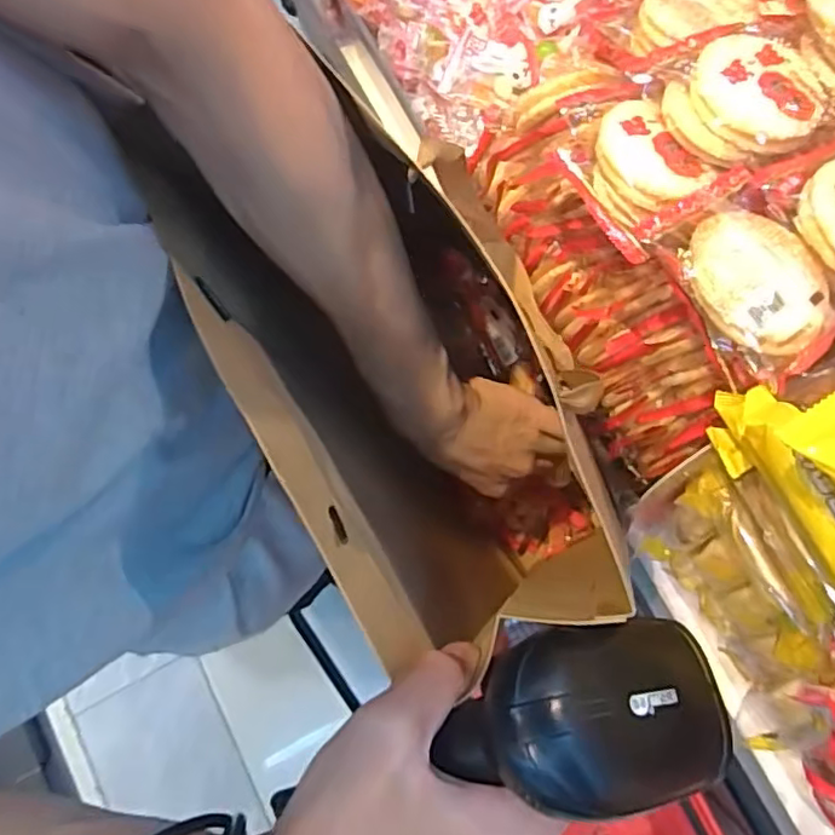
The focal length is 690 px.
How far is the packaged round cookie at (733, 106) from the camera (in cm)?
38.4
